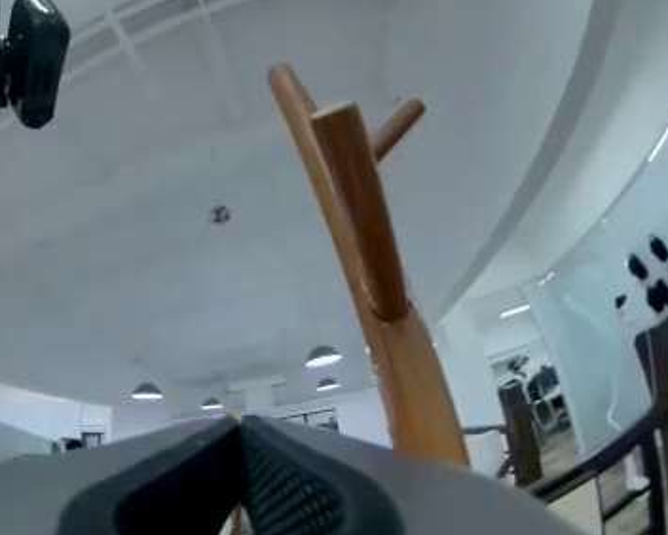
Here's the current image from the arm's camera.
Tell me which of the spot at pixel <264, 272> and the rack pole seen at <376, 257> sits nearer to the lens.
The rack pole seen at <376, 257>
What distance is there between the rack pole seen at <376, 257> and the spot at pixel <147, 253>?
3.70 m
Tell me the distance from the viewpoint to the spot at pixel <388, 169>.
3.19 m
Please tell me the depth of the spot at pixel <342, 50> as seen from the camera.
2.01 m
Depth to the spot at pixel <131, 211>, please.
2.46 m
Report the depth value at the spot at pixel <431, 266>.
2.98 m
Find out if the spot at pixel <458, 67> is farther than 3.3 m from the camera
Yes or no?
No
